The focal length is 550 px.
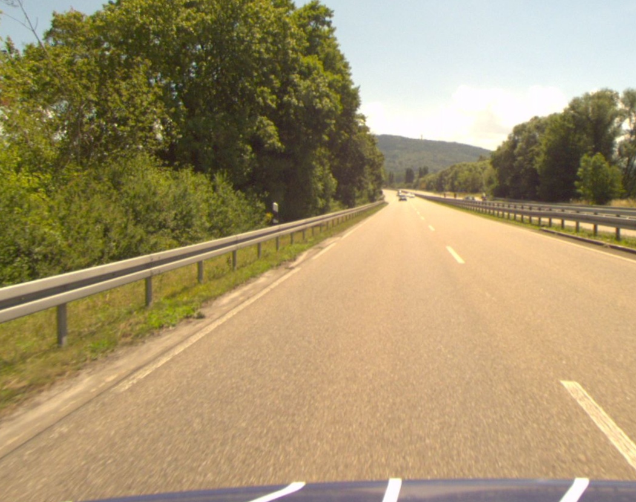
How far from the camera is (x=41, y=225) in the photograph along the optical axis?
11.2 m

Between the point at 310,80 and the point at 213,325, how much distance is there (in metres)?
22.9

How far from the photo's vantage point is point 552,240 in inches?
703

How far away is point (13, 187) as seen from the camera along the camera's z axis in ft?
39.2

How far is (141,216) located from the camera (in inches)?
577

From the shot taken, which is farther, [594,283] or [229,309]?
[594,283]

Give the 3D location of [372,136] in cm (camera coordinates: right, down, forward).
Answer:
(644, -1273, 6003)

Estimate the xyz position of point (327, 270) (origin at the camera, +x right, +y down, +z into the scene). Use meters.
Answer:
(0.31, 0.42, 12.63)

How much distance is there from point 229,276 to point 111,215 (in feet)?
13.0

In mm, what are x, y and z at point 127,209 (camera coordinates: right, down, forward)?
(-4848, -1153, 15372)

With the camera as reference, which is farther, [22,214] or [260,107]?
[260,107]

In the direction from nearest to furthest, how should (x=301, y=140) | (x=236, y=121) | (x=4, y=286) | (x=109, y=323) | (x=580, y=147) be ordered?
(x=109, y=323) < (x=4, y=286) < (x=236, y=121) < (x=301, y=140) < (x=580, y=147)

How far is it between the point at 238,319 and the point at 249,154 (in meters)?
18.1

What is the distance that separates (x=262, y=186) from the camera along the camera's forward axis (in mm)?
27741

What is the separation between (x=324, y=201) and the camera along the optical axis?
3697 cm

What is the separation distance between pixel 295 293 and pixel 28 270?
4600 mm

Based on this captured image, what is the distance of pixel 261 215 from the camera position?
24.2 m

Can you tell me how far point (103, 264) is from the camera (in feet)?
42.5

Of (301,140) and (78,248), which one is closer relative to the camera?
(78,248)

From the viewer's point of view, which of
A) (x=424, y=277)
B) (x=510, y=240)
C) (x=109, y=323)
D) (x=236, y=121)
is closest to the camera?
(x=109, y=323)

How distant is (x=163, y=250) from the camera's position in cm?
1457

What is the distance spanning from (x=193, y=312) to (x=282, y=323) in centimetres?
154

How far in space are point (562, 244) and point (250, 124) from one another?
14.3 metres
